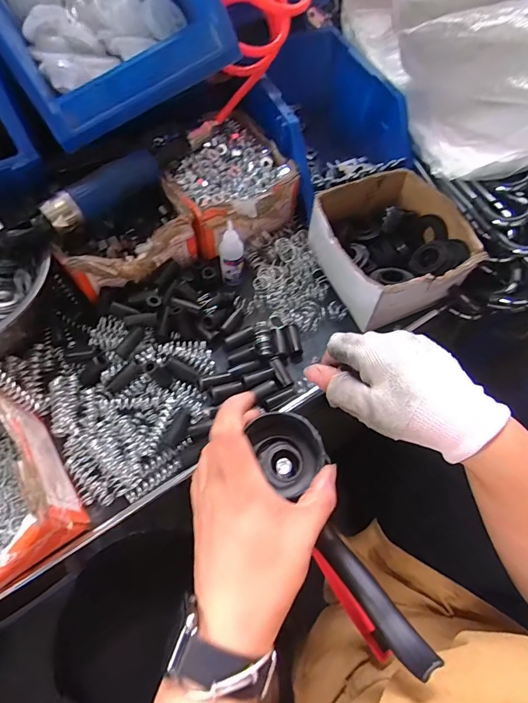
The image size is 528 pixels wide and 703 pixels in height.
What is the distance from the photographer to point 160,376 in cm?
37.9

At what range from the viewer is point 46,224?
1.204 ft

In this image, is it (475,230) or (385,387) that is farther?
(475,230)

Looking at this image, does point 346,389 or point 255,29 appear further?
point 255,29

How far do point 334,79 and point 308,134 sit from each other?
0.09 m

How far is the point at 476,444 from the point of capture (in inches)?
10.15

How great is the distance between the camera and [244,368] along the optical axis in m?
0.39

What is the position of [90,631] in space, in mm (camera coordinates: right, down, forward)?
(-186, 301, 425)

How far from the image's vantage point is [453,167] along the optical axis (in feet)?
1.35

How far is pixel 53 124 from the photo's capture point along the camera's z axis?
36.4cm

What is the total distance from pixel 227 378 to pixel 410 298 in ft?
0.65

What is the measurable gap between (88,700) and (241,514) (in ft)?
1.18

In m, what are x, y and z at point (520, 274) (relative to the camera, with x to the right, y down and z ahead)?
(0.261, -0.079, 0.402)

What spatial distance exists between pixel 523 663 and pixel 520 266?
1.080 ft

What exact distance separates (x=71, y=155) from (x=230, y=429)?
328 mm

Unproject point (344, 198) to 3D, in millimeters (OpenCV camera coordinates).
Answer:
(87, -167, 431)

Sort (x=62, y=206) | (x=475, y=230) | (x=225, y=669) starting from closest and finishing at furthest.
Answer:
(x=225, y=669), (x=62, y=206), (x=475, y=230)

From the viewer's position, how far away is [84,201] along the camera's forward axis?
15.09 inches

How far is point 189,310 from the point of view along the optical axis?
41.2 cm

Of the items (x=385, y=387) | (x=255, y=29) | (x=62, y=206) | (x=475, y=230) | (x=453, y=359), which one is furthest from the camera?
(x=255, y=29)

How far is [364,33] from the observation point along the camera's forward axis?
23.17 inches

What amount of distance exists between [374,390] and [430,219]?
10.74 inches

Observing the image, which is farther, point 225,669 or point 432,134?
point 432,134
